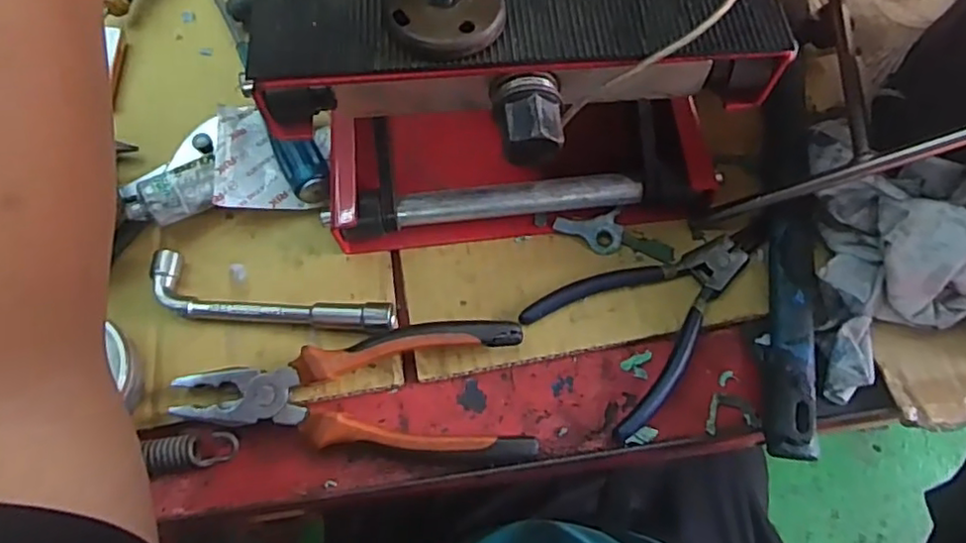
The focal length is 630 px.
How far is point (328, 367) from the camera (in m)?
0.341
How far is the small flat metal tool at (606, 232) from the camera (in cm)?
39.1
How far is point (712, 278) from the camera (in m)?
0.364
